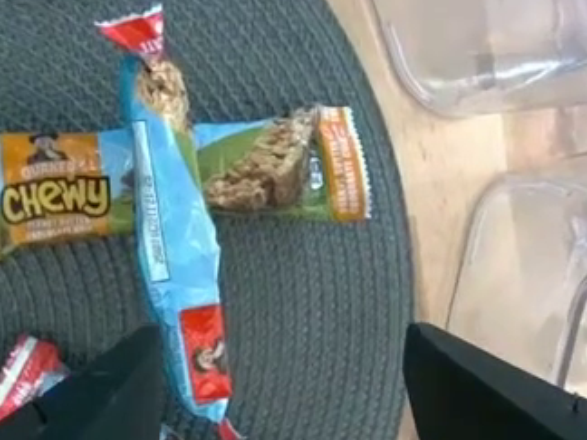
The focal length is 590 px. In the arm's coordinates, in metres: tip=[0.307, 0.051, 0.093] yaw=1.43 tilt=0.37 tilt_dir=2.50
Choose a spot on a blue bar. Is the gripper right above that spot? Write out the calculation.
Blue bar: at (176, 241)
Where the gripper would land: (219, 300)
Offset right in the image ≈ -0.018 m
Offset up in the image ≈ 0.022 m
Image right, in the arm's axes = (cos(yaw), sin(yaw)) = (cos(1.43), sin(1.43)) = (0.140, 0.990)
Image up, in the arm's axes = (-sin(yaw), cos(yaw)) = (-0.990, 0.140)
Move = offset right × image right + offset up × image up = -0.018 × (0.140, 0.990) + 0.022 × (-0.990, 0.140) = (-0.024, -0.015) m
New position = tip + move = (0.307, 0.051) + (-0.024, -0.015) = (0.283, 0.036) m
Distance to move = √((-0.024)² + (-0.015)²) = 0.028 m
Lined up (within 0.02 m)? 0.028 ≥ 0.02, so no
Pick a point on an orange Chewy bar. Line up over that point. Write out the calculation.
Orange Chewy bar: at (57, 196)
Where the gripper would land: (219, 300)
Offset right in the image ≈ -0.054 m
Offset up in the image ≈ 0.036 m
Image right, in the arm's axes = (cos(yaw), sin(yaw)) = (cos(1.43), sin(1.43)) = (0.140, 0.990)
Image up, in the arm's axes = (-sin(yaw), cos(yaw)) = (-0.990, 0.140)
Move = offset right × image right + offset up × image up = -0.054 × (0.140, 0.990) + 0.036 × (-0.990, 0.140) = (-0.043, -0.048) m
New position = tip + move = (0.307, 0.051) + (-0.043, -0.048) = (0.264, 0.003) m
Distance to move = √((-0.043)² + (-0.048)²) = 0.064 m
Lined up to begin with (within 0.02 m)? 0.064 ≥ 0.02, so no
